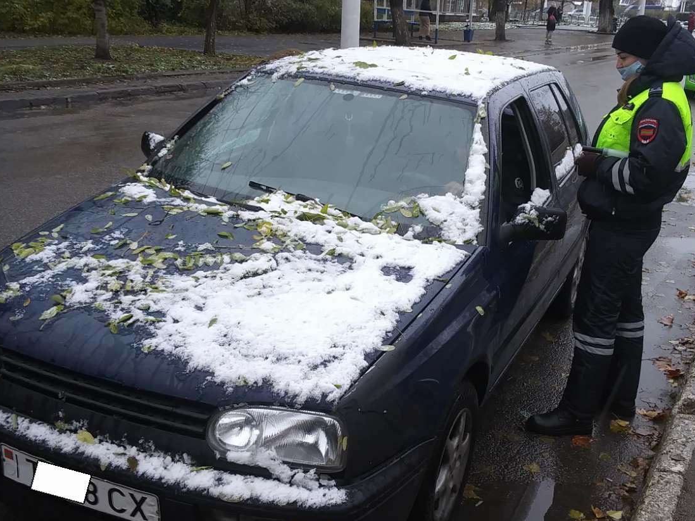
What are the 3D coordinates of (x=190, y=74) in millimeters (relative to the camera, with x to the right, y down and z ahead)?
(-3239, -3860, 17168)

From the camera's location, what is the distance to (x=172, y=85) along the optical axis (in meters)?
15.6

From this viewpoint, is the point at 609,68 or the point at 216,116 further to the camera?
the point at 609,68

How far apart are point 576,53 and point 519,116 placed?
94.3 feet

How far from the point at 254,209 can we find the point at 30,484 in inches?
57.8

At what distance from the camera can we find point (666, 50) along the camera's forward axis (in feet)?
12.1

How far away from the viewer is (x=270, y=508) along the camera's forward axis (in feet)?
7.66

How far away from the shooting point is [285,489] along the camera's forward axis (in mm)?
2354

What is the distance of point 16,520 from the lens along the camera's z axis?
10.3ft

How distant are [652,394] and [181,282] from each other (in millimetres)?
3064

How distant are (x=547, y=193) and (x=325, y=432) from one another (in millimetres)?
2244

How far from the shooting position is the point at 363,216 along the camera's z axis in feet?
11.5

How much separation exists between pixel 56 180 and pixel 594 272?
599 cm

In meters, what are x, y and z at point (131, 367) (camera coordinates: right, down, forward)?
(-0.66, 0.33, 2.52)

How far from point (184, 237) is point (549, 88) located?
2.68 metres

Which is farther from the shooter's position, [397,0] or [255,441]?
[397,0]

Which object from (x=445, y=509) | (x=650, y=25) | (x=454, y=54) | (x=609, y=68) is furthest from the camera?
(x=609, y=68)

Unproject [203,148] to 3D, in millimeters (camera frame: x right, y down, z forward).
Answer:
(-720, -562, 4141)

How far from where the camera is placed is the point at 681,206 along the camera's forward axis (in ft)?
30.2

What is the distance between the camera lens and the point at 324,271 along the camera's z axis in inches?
121

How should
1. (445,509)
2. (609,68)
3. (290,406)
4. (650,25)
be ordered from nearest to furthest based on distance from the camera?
(290,406), (445,509), (650,25), (609,68)

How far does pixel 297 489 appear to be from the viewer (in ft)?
7.73

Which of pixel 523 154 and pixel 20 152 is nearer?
pixel 523 154
